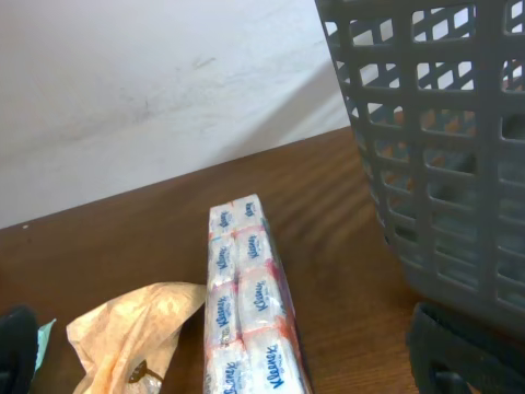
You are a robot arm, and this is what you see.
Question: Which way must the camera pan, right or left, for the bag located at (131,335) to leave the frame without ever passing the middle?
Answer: right

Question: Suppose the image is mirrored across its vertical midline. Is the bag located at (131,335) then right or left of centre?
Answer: right

